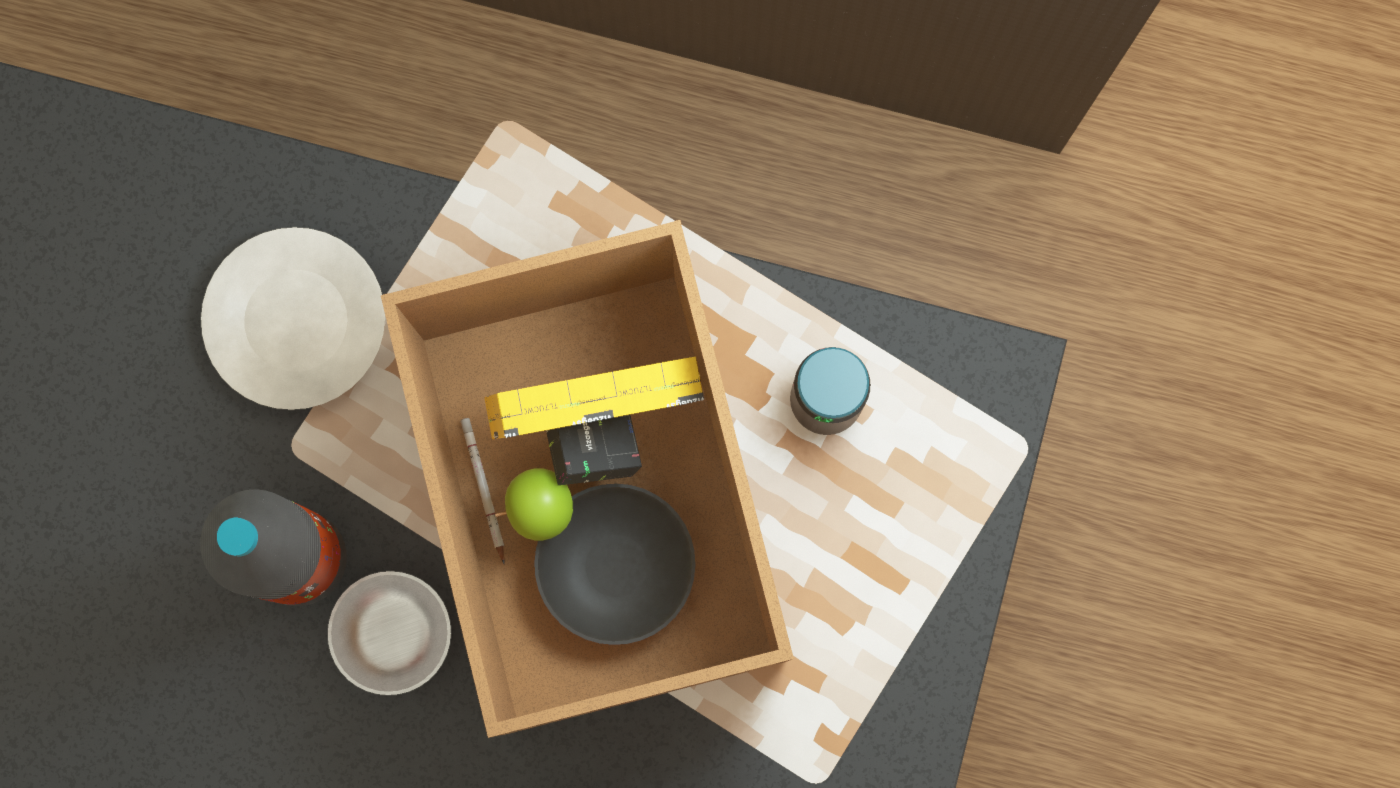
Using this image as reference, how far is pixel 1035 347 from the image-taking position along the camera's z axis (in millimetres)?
2311

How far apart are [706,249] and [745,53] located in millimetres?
701

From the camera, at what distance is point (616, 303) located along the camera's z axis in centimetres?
231.3

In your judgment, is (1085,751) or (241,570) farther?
(1085,751)

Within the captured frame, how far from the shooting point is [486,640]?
2153 millimetres

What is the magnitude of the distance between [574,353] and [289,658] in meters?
0.38

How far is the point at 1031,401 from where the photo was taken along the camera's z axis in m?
2.31

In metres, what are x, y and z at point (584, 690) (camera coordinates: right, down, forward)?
(-0.105, 0.270, 2.270)

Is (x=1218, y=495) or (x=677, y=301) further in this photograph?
(x=1218, y=495)

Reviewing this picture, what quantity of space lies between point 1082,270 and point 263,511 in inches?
51.89

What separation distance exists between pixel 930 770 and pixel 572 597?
1.185 ft

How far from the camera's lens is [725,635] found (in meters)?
2.28

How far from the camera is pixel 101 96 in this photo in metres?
2.34

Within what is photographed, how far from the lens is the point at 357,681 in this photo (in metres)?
2.25

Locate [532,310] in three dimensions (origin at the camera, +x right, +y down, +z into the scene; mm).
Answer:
(-154, -77, 2297)

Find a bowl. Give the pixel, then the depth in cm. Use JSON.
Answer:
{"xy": [389, 633], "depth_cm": 227.6}

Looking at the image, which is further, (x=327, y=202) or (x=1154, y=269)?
(x=1154, y=269)

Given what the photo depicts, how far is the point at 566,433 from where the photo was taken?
2.18 m
